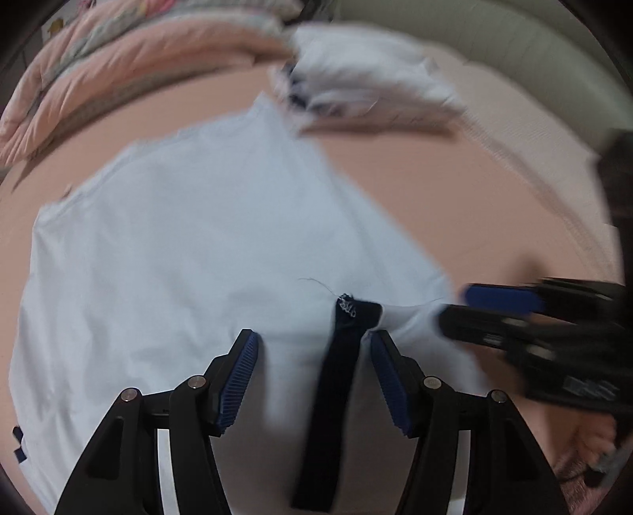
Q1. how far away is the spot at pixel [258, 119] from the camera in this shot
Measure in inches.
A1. 9.9 in.

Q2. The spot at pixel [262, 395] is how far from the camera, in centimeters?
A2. Depth: 11.7 cm.

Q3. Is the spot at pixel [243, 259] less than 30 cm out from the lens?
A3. Yep

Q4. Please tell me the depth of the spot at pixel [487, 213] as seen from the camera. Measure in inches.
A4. Roughly 8.4 in.

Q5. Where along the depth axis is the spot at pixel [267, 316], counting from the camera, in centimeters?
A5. Close to 13.8 cm.

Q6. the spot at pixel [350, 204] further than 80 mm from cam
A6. Yep

